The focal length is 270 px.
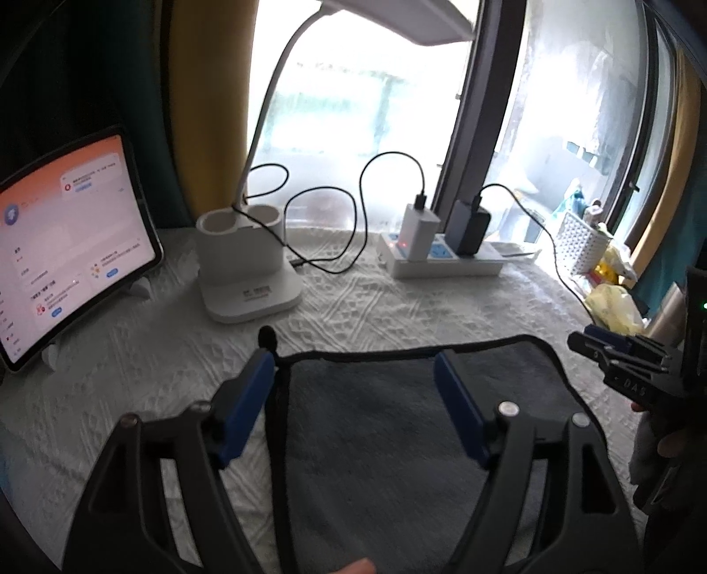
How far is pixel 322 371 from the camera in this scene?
0.207m

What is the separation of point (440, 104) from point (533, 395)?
1.609 feet

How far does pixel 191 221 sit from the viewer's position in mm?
322

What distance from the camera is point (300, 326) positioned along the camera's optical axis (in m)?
0.250

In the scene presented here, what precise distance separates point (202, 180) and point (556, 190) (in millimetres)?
835

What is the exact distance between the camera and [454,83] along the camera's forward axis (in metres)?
0.377

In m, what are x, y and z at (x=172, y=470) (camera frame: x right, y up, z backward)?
(-0.123, -0.126, -0.123)

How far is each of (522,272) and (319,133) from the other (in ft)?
1.376

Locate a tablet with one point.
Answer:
(66, 261)

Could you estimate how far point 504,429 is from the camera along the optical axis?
0.211 feet

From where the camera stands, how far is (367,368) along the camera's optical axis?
21.7cm

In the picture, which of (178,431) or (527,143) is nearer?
(178,431)

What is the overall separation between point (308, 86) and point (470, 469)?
1.685 feet

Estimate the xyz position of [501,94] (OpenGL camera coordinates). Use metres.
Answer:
(0.282, 0.365, -0.356)

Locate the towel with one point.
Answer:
(380, 424)

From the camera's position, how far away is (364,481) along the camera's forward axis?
14.2cm

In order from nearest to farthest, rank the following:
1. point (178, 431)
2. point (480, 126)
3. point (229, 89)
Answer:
point (178, 431)
point (229, 89)
point (480, 126)

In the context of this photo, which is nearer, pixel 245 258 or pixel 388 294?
pixel 245 258

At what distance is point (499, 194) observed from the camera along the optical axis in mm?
553
